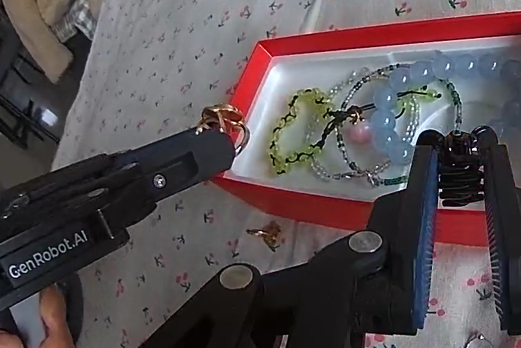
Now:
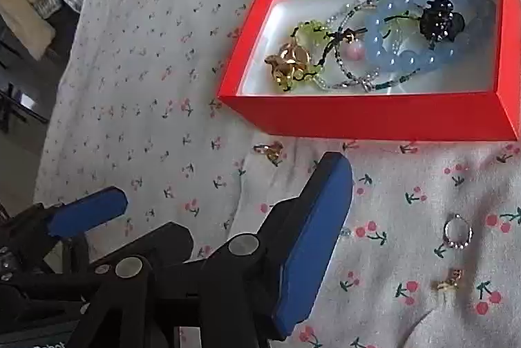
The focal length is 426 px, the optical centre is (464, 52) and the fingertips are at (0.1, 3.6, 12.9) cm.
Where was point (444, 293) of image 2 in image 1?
out of view
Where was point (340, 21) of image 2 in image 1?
[345, 94]
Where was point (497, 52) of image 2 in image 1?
out of view
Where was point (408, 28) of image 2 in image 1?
[426, 107]
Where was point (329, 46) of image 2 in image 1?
[330, 126]
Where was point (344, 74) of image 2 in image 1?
[346, 163]
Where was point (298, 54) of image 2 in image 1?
[297, 128]
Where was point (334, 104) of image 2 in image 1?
[334, 197]
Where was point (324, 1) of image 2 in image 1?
[329, 65]
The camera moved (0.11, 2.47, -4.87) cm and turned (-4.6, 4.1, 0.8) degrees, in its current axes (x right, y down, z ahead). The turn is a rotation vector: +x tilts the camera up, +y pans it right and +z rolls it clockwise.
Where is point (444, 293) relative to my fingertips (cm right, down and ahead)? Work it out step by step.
Same point in image 1: out of view, so can't triangulate
Estimated depth ≈ 19.6 cm
Right of the camera ≈ -1.0 cm
Down from the camera ≈ 12.5 cm
Offset = (right, down, depth) − fingertips = (-1.0, 12.5, 19.6) − (0.1, 3.6, 12.9) = (-1.1, 8.9, 6.7) cm
Between the fingers? no
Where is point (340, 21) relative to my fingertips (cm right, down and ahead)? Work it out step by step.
Same point in image 1: (345, 94)
Lens distortion: small
Without the rotation = (345, 94) rotated by (4.6, -4.1, -0.8) degrees = (312, 62)
Shift in y = 62 − 21 = 41 px
Pixels from centre = 62 − 52 = 10 px
Depth = (focal length × move down − pixels from centre × move ahead) / shift = (426 × 2.47 − 10 × (-4.87)) / 41 = (1052.22 − (-48.7)) / 41 = 1100.92 / 41 = 26.9 cm
Right of the camera ≈ -8.0 cm
Down from the camera ≈ -2.0 cm
Offset = (right, down, depth) − fingertips = (-8.0, -2.0, 26.9) − (0.1, 3.6, 12.9) = (-8.1, -5.6, 14.0) cm
Between the fingers? no
